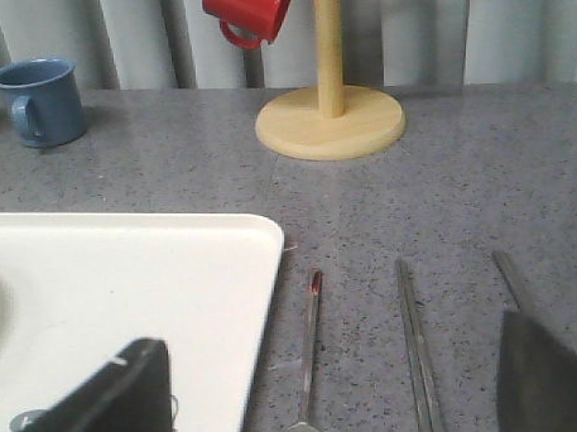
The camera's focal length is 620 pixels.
What's the horizontal offset of the tray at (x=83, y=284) from the tool tip in this view?
A: right: 170 millimeters
B: left: 170 millimeters
Answer:
B
distance camera the tray
A: 204 millimeters
B: 426 millimeters
Answer:
B
